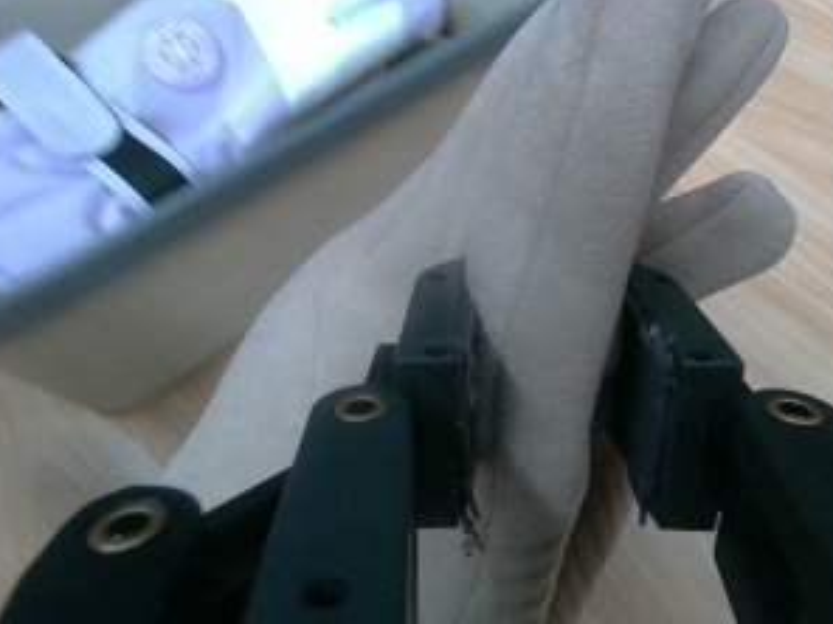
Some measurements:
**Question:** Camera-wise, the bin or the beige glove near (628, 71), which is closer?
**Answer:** The beige glove.

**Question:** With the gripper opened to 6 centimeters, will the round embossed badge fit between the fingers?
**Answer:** Yes.

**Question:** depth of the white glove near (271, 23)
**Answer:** Approximately 25.2 centimeters.

